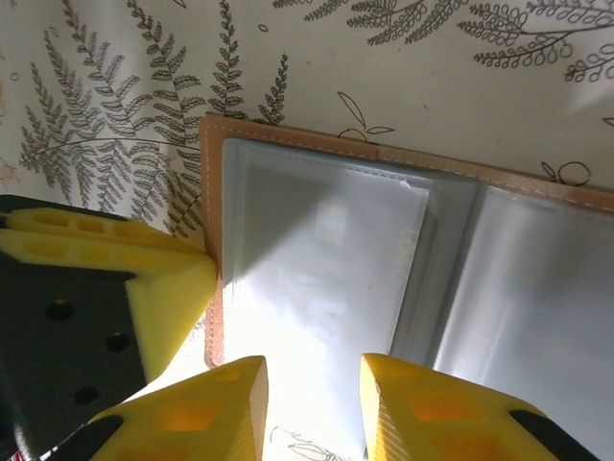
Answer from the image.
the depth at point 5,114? 0.178 m.
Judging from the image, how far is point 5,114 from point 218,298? 0.143 m.
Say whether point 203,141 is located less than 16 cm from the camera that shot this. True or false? True.
